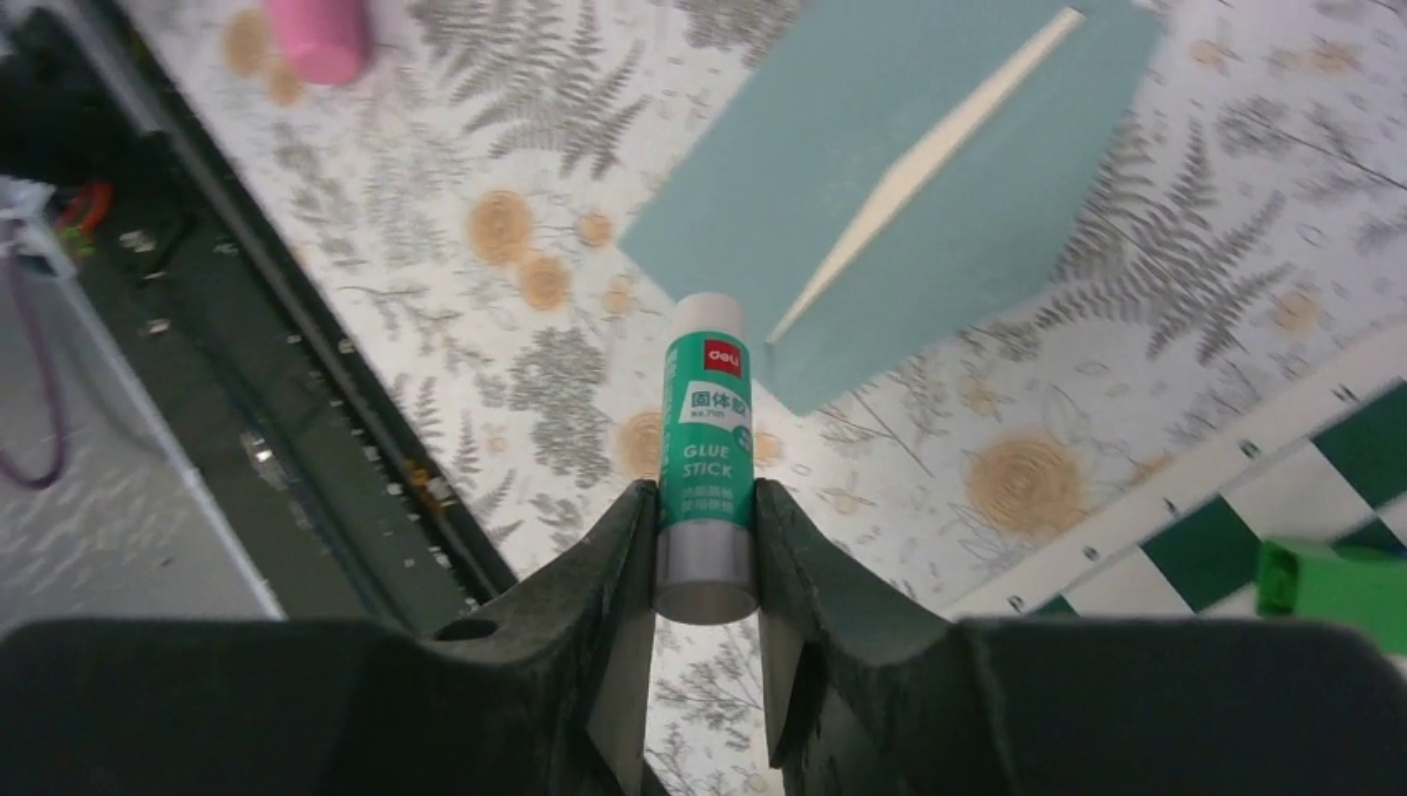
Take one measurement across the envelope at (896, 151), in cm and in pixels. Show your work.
True span ≈ 16.0 cm
Endpoints: (774, 52), (1047, 273)
Span in the image = sqrt((1047 - 774)^2 + (273 - 52)^2) = 351 px
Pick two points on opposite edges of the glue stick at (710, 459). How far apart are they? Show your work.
True span ≈ 1.8 cm
Endpoints: (661, 459), (752, 459)
Span in the image = 752 - 661 = 91 px
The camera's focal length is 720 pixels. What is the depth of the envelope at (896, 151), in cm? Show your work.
Depth = focal length * true span / span in the image = 720 * 16.0 / 351 = 32.8 cm
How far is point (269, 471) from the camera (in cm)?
43.7
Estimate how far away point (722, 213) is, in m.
0.35
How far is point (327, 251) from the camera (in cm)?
42.0
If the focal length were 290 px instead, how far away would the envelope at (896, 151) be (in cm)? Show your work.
Depth = focal length * true span / span in the image = 290 * 16.0 / 351 = 13.2 cm
